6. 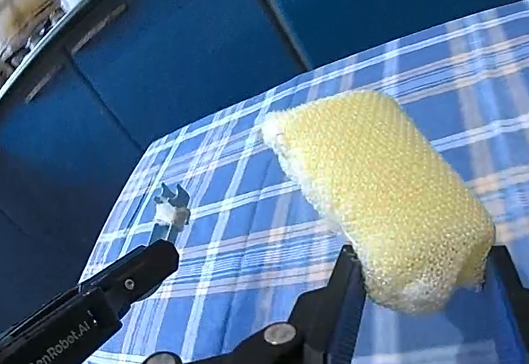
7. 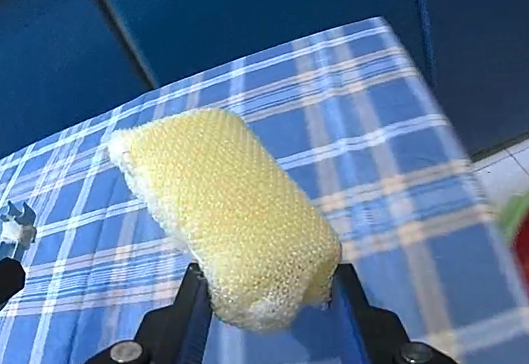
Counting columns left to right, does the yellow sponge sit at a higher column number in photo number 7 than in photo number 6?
No

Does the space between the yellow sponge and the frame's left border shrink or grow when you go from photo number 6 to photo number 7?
Shrink

